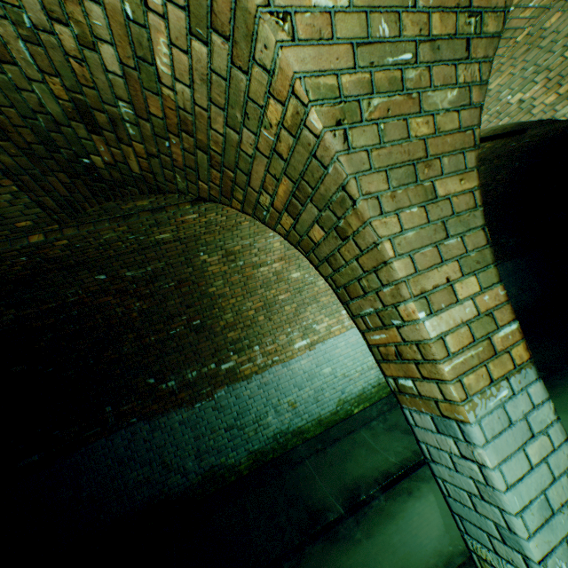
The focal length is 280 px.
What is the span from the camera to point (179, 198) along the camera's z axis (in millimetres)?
3402

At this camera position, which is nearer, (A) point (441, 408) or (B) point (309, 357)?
(A) point (441, 408)

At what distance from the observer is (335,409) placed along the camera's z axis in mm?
6051

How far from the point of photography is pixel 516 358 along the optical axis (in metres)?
1.29

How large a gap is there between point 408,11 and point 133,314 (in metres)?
5.22

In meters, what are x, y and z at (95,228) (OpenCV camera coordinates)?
(-2.12, -0.62, 3.20)

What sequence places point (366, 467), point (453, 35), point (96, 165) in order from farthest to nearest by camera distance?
point (366, 467) → point (96, 165) → point (453, 35)

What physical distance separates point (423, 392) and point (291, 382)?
16.0ft

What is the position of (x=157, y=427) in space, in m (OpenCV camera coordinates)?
(-2.29, 2.60, 5.14)

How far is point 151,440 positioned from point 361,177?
5747 millimetres

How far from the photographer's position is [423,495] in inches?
160

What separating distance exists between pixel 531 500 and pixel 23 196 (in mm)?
3941

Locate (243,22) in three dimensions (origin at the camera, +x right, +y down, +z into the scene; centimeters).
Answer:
(-14, -88, 96)

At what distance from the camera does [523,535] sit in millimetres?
1108

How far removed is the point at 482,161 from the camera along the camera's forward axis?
6.32 metres

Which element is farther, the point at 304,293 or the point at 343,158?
the point at 304,293

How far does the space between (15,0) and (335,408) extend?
6.59 meters

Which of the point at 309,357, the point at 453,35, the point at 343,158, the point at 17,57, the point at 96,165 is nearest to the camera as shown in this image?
the point at 343,158

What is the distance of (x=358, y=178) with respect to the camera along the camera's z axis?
3.76 ft

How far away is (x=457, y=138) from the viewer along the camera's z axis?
1.32m

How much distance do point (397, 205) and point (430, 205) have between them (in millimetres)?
186

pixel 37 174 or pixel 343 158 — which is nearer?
pixel 343 158

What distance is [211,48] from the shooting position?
1.10 m
